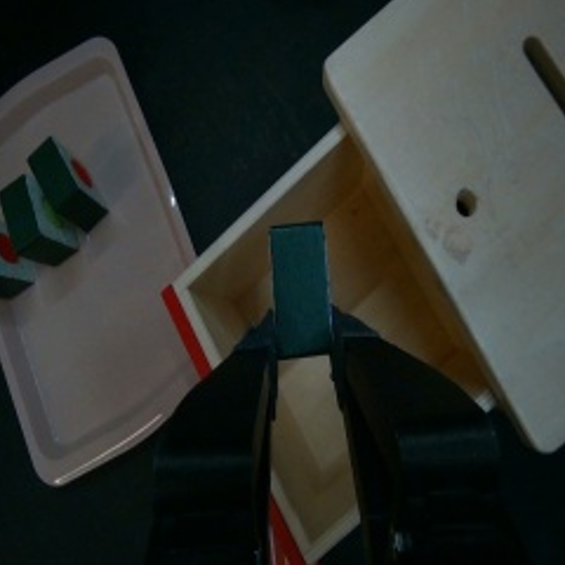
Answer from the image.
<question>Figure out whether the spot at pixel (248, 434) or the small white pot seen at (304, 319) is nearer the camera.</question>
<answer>no small white pot in view</answer>
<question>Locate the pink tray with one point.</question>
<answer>(88, 293)</answer>
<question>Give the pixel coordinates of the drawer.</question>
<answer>(431, 210)</answer>
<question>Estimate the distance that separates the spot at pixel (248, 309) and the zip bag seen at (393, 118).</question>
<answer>not visible</answer>
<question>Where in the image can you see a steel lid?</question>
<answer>not in frame</answer>
